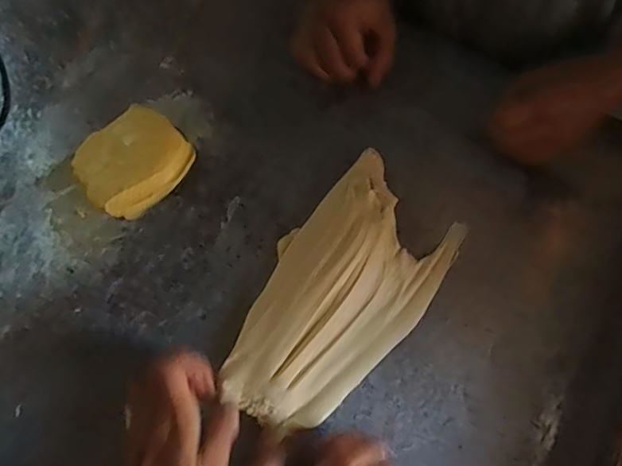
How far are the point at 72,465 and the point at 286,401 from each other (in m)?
0.188

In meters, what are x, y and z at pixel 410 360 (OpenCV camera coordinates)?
(0.093, 0.120, 0.474)

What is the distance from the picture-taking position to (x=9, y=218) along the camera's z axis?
49.5 cm

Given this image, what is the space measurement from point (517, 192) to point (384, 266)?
0.170 meters

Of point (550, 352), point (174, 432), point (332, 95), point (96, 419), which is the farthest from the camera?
point (332, 95)

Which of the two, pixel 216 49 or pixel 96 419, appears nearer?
pixel 96 419

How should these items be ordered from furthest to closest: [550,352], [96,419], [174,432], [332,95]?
[332,95] → [550,352] → [96,419] → [174,432]

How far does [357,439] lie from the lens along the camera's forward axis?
407mm

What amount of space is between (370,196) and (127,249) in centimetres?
24.0

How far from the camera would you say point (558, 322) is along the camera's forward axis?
494mm

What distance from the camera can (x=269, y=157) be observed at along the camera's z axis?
0.533 metres

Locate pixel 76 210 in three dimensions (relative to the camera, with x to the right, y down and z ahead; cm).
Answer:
(-23.1, -2.2, 49.7)

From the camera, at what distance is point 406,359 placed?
18.66 inches

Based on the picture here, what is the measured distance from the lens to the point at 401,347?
477 millimetres

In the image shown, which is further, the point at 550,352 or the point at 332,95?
the point at 332,95

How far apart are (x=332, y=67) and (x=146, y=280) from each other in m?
0.292

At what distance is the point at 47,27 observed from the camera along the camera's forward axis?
1.838ft

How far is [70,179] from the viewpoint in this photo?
0.505 meters

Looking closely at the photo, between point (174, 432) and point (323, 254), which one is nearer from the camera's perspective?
point (174, 432)

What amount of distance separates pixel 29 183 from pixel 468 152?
1.470 ft

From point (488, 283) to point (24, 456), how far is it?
0.448 metres

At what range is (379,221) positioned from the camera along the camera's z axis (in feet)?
1.590

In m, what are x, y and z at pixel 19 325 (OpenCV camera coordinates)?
(-0.268, 0.085, 0.464)
